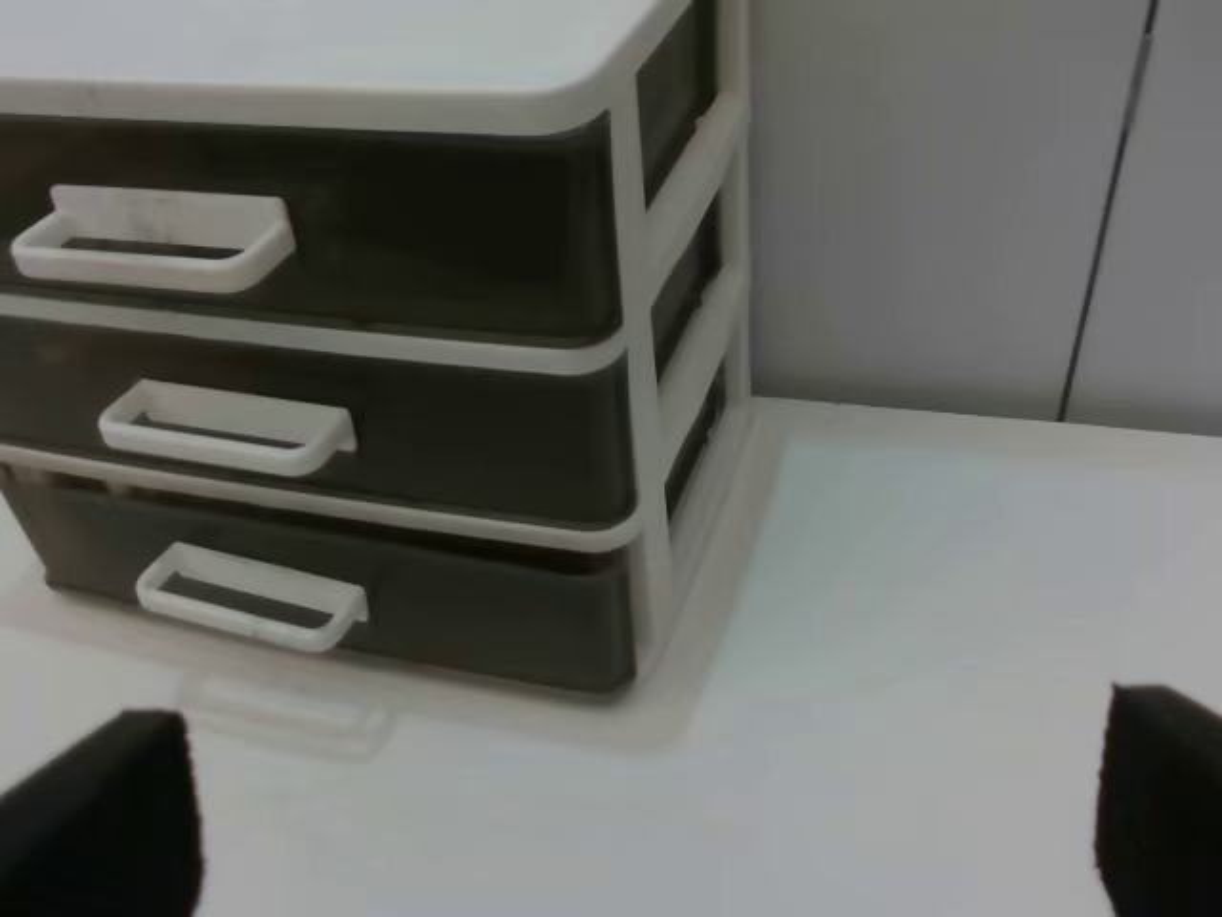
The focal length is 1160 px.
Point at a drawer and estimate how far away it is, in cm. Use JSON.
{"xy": [510, 612], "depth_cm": 49.0}
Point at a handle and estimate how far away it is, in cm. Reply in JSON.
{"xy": [340, 600], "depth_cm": 50.5}
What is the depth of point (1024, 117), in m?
0.57
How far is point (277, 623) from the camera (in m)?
0.49
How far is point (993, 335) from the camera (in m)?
0.65
